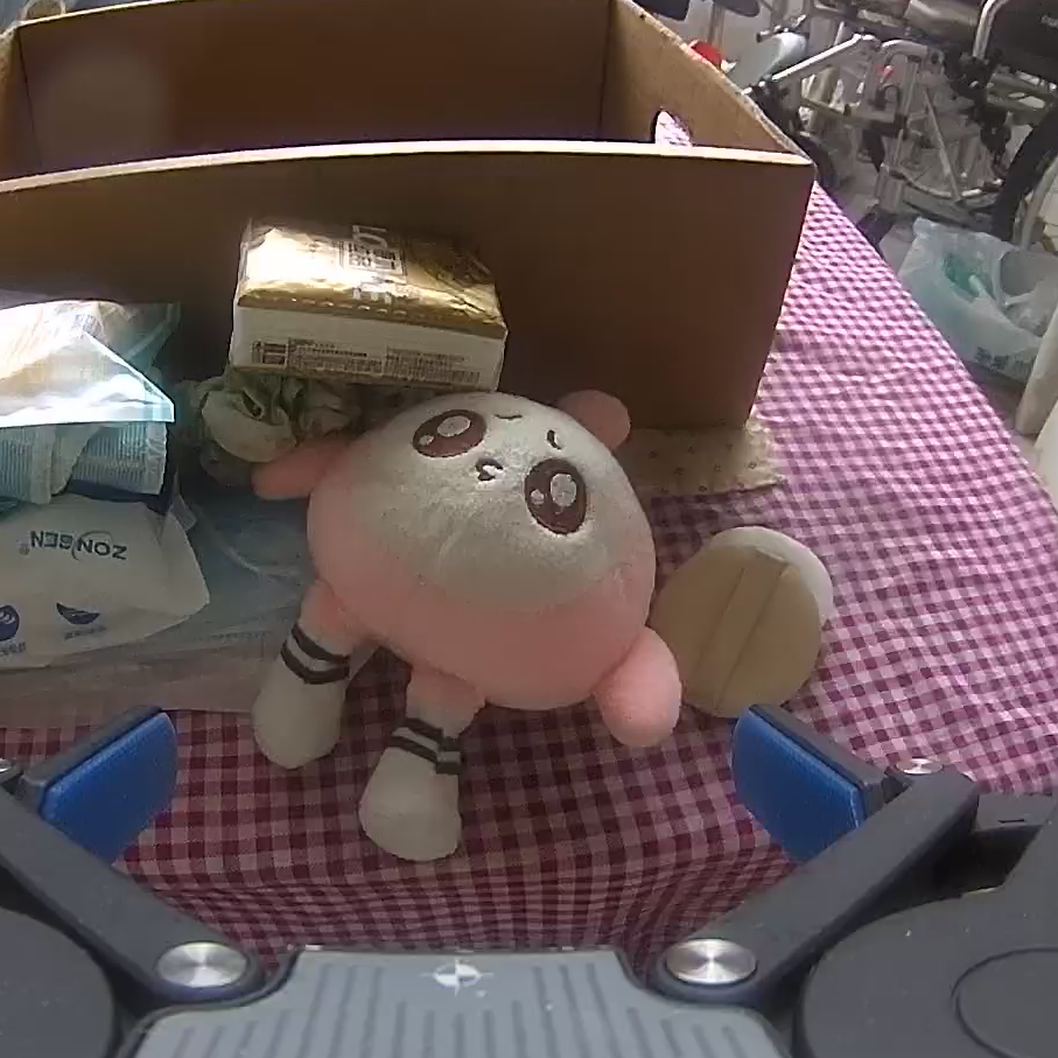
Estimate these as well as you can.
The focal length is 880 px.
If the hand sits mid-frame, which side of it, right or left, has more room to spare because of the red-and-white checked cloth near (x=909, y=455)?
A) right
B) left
B) left
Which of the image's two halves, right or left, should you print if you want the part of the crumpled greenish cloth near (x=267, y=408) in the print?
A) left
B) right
A) left
